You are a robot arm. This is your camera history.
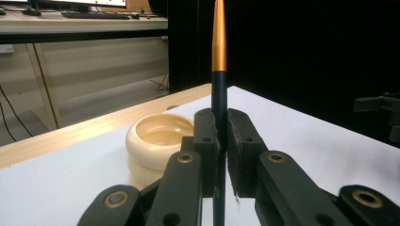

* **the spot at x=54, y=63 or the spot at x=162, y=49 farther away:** the spot at x=162, y=49
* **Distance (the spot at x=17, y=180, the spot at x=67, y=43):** 122 centimeters
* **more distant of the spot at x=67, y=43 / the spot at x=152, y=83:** the spot at x=152, y=83
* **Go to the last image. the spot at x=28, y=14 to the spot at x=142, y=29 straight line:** 68 centimeters
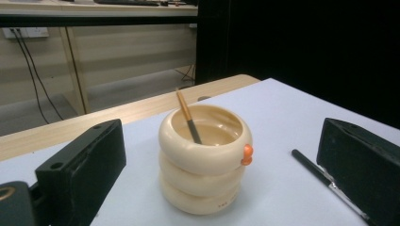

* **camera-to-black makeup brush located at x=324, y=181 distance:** 29 centimeters
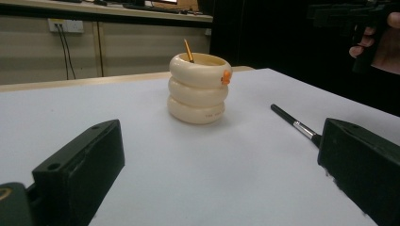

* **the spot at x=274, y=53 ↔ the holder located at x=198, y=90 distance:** 116 centimeters
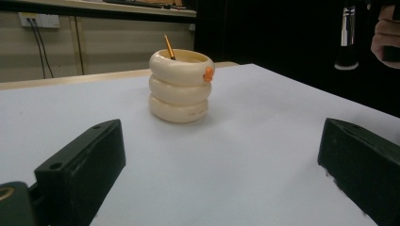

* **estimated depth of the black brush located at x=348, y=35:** 25 centimeters
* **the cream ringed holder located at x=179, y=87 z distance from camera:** 30 centimeters
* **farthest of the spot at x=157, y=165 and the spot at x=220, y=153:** the spot at x=220, y=153
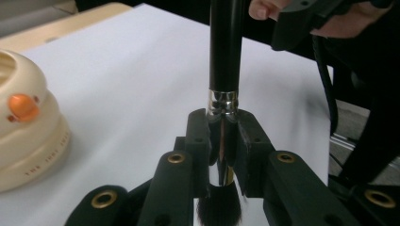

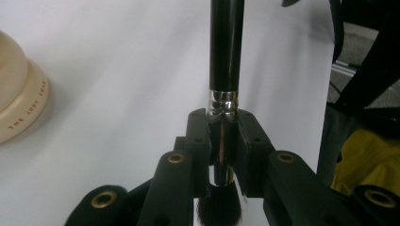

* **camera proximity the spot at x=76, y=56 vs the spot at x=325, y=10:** the spot at x=76, y=56
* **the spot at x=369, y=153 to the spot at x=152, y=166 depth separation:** 9 centimeters
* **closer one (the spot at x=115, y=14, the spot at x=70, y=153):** the spot at x=70, y=153
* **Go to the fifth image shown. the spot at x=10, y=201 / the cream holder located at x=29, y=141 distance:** 6 centimeters
